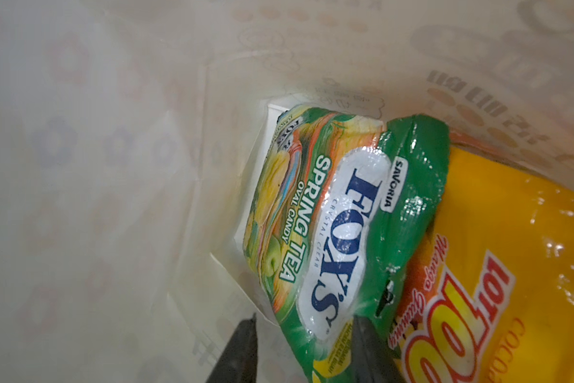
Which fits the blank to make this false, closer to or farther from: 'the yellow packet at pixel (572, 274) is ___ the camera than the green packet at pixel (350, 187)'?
farther from
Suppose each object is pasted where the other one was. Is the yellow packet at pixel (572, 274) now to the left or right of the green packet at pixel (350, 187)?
left
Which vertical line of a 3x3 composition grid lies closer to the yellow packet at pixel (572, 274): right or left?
right
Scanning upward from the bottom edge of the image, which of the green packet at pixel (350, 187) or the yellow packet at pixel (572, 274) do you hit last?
the green packet
